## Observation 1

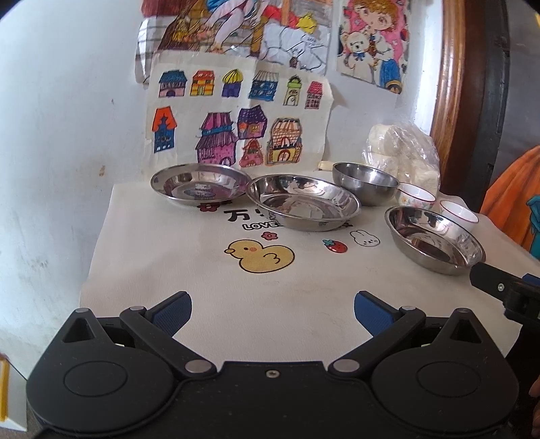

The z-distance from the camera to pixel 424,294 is 23 cm.
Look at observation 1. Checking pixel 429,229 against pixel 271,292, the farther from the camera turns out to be pixel 429,229.
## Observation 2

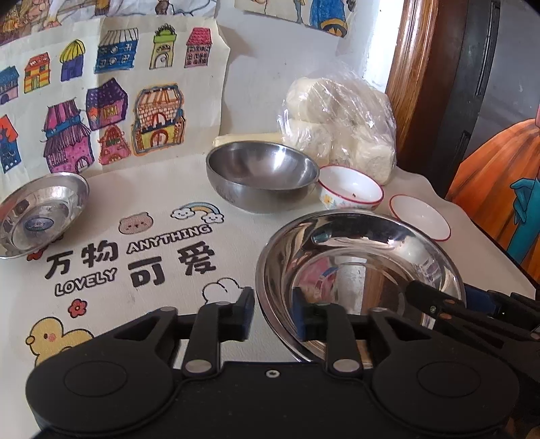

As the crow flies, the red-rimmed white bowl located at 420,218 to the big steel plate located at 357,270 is 15 cm.
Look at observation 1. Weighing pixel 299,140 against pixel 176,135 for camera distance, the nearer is pixel 176,135.
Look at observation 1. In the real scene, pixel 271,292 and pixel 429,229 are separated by 29 cm, point to point.
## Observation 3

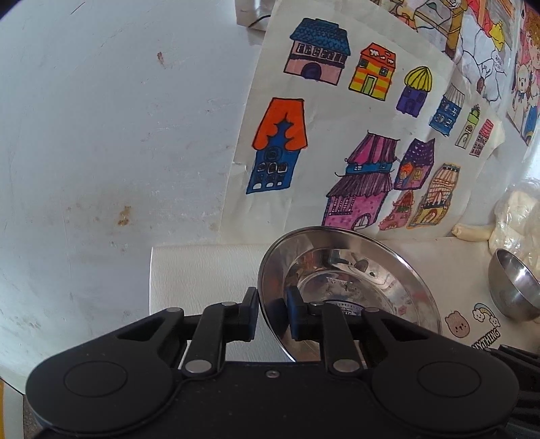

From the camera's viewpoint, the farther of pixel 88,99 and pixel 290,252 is pixel 290,252.
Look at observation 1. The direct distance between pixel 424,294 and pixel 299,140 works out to 40 cm.
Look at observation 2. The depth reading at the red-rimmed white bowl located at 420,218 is 28 cm.
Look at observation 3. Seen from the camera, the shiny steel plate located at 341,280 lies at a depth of 20 cm.
